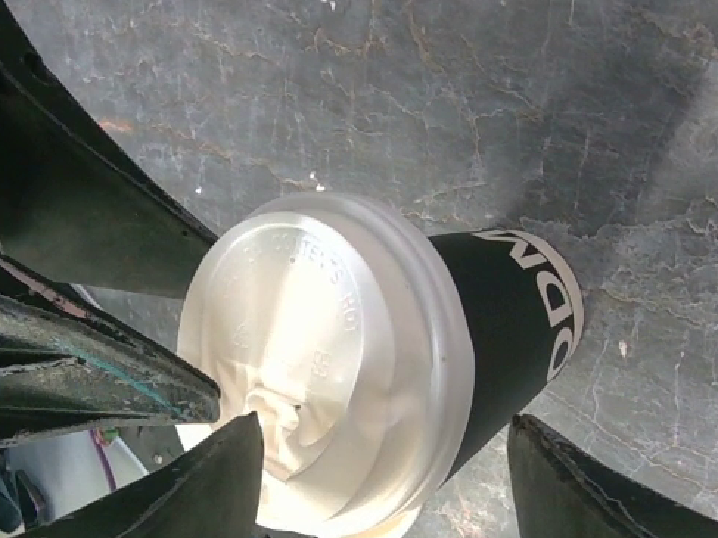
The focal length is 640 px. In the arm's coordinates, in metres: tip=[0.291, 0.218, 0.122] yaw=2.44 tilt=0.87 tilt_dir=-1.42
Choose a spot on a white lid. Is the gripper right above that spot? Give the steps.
White lid: at (326, 338)
Spot straight below the gripper: (383, 427)
Offset right in the image ~ -0.013 m
Offset up in the image ~ 0.020 m
Image right, in the arm's axes = (cos(yaw), sin(yaw)) = (cos(2.44), sin(2.44)) = (-0.764, 0.645)
Image up, in the arm's axes = (-sin(yaw), cos(yaw)) = (-0.645, -0.764)
Move = offset right * image right + offset up * image up = -0.013 * (-0.764, 0.645) + 0.020 * (-0.645, -0.764) = (-0.003, -0.024) m
Goal = tip + move = (0.291, 0.218) + (-0.003, -0.024) = (0.288, 0.194) m
Distance to move = sqrt((-0.003)**2 + (-0.024)**2) = 0.024 m
Lined up (within 0.02 m)? 0.024 >= 0.02, so no
